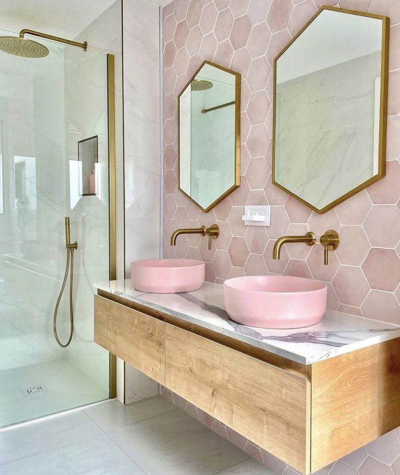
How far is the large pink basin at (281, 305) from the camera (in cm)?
140.1
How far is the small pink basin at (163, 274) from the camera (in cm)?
201.2
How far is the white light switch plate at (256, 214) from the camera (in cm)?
198.3
